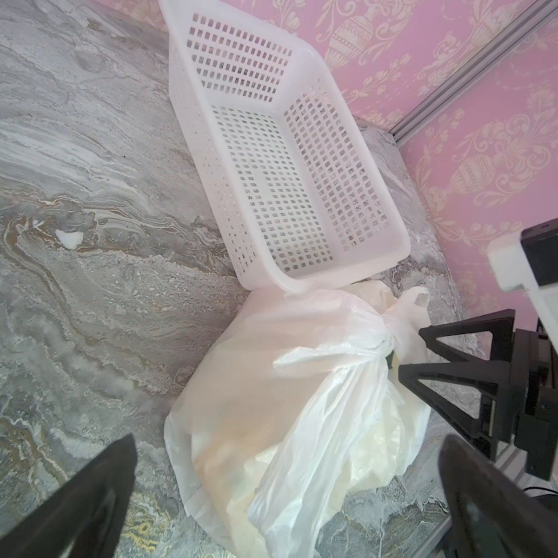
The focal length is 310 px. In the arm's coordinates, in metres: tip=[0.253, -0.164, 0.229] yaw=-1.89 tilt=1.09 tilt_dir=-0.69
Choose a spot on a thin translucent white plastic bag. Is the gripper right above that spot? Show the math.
Thin translucent white plastic bag: pixel (295, 425)
Going straight down, the gripper lands at: (126, 458)
Error right in the image ≈ 0.053 m
Error up in the image ≈ 0.014 m
Image right, in the arm's axes = (cos(yaw), sin(yaw)) = (cos(-1.89), sin(-1.89)) = (-0.314, -0.949)
Image up, in the arm's axes = (-sin(yaw), cos(yaw)) = (0.949, -0.314)
Move = error right × image right + error up × image up = 0.053 × (-0.314, -0.949) + 0.014 × (0.949, -0.314) = (-0.003, -0.055) m
New position = tip + move = (0.253, -0.164) + (-0.003, -0.055) = (0.250, -0.219) m
Length of the move = √((-0.003)² + (-0.055)²) = 0.055 m
Lined up (within 0.02 m)? 0.055 ≥ 0.02, so no
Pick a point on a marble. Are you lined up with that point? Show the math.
Marble: pixel (44, 293)
Going straight down, the gripper lands at: (126, 458)
Error right in the image ≈ -0.089 m
Error up in the image ≈ 0.113 m
Image right, in the arm's axes = (cos(yaw), sin(yaw)) = (cos(-1.89), sin(-1.89)) = (-0.314, -0.949)
Image up, in the arm's axes = (-sin(yaw), cos(yaw)) = (0.949, -0.314)
Move = error right × image right + error up × image up = -0.089 × (-0.314, -0.949) + 0.113 × (0.949, -0.314) = (0.135, 0.049) m
New position = tip + move = (0.253, -0.164) + (0.135, 0.049) = (0.388, -0.115) m
Length of the move = √(0.135² + 0.049²) = 0.144 m
Lined up (within 0.02 m)? 0.144 ≥ 0.02, so no
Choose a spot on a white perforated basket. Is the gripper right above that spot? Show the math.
White perforated basket: pixel (305, 210)
Going straight down, the gripper lands at: (126, 458)
Error right in the image ≈ 0.186 m
Error up in the image ≈ 0.319 m
Image right, in the arm's axes = (cos(yaw), sin(yaw)) = (cos(-1.89), sin(-1.89)) = (-0.314, -0.949)
Image up, in the arm's axes = (-sin(yaw), cos(yaw)) = (0.949, -0.314)
Move = error right × image right + error up × image up = 0.186 × (-0.314, -0.949) + 0.319 × (0.949, -0.314) = (0.244, -0.277) m
New position = tip + move = (0.253, -0.164) + (0.244, -0.277) = (0.497, -0.441) m
Length of the move = √(0.244² + (-0.277)²) = 0.369 m
Lined up (within 0.02 m)? 0.369 ≥ 0.02, so no
